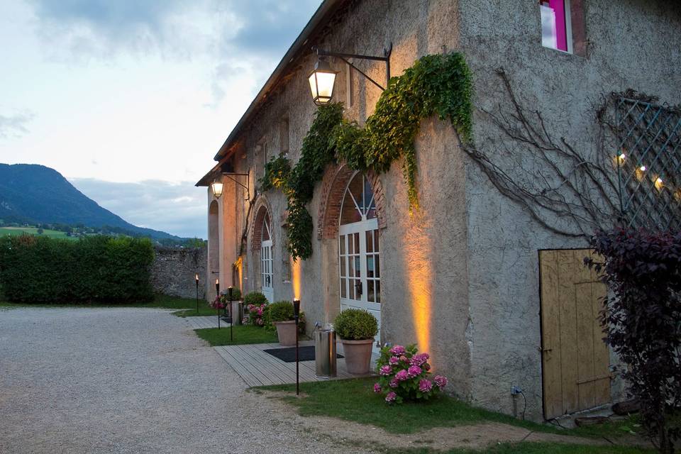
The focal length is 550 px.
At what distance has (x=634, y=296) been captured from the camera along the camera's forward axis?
4.30 m

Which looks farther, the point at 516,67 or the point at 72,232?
the point at 72,232

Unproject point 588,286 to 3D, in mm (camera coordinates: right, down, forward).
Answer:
(3018, 730, 6711)

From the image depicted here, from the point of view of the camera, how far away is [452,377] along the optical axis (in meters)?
6.24

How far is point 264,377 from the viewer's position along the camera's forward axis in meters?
7.74

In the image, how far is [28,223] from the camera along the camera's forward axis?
2785 inches

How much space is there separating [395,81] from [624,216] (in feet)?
11.2

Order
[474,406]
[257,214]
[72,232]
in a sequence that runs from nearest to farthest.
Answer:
[474,406] → [257,214] → [72,232]

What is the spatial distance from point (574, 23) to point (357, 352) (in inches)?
207

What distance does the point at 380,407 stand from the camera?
238 inches

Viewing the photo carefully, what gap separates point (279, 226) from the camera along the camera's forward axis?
1327 centimetres

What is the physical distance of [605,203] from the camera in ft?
23.0

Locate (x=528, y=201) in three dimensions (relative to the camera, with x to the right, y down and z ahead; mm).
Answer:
(2193, -293, 6418)

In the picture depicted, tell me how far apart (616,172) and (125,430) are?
6.54 m

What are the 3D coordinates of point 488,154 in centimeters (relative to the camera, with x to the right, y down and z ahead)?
(168, -82, 625)

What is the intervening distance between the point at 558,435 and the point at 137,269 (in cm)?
2001

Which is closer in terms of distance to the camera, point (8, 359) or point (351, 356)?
point (351, 356)

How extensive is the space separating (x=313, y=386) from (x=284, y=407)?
101 cm

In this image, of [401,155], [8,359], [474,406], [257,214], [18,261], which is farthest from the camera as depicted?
[18,261]

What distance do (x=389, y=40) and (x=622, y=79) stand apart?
3.18 m

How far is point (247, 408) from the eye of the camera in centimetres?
614

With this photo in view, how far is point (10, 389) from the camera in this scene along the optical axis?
7391 millimetres

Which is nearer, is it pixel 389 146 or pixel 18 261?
pixel 389 146
